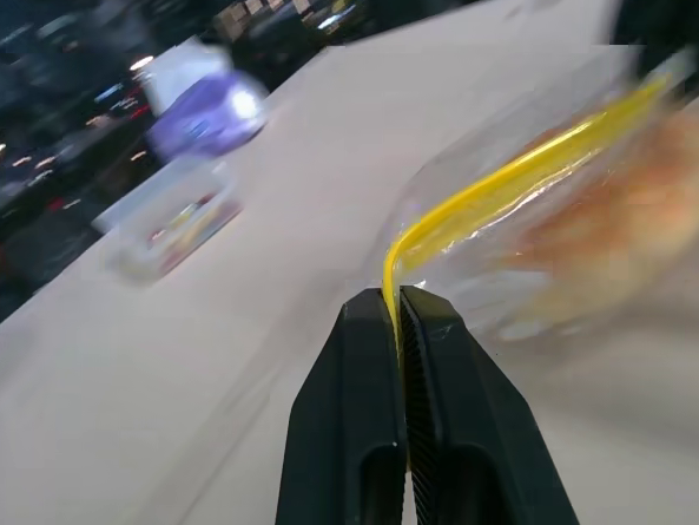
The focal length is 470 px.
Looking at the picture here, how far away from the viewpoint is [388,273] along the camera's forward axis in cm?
9.9

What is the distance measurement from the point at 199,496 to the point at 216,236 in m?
0.222

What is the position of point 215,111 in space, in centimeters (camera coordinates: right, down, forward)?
(-14.6, -16.4, 50.2)

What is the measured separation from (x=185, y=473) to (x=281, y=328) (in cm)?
7.7

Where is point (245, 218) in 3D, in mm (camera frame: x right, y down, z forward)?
(-81, -34, 364)

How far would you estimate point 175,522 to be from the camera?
170mm

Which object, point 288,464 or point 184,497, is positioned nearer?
point 288,464

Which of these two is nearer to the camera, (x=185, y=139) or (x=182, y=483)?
(x=182, y=483)

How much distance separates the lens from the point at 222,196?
0.382 metres

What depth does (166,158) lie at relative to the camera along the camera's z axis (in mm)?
522

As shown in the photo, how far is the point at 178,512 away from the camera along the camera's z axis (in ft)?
0.565

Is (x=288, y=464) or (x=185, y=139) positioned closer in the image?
(x=288, y=464)

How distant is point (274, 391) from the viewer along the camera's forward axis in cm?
19.9

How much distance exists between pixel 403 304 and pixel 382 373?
2.1 centimetres

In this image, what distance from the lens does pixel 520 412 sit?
0.211 feet

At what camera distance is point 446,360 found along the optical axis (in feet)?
0.227

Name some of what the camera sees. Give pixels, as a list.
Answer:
- round orange-yellow bun [630,212]
- yellow strip [522,179]

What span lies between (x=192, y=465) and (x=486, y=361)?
0.521 ft
